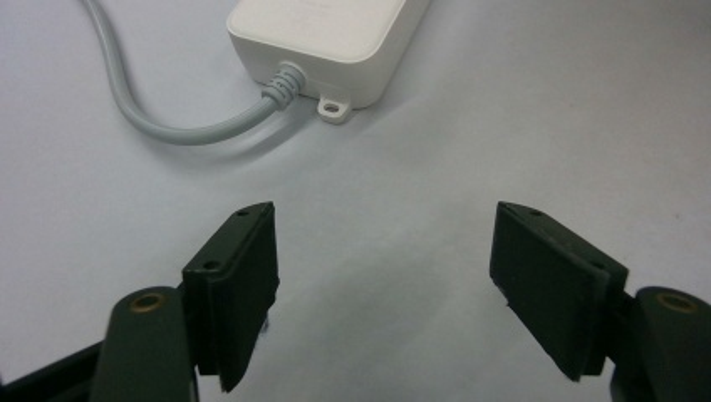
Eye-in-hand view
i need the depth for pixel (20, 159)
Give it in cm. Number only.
17.4
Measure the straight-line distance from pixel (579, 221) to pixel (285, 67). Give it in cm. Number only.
13.0
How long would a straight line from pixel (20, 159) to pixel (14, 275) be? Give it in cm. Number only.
6.0
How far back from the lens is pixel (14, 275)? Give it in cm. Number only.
14.8
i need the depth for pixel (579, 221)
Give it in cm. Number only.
13.3
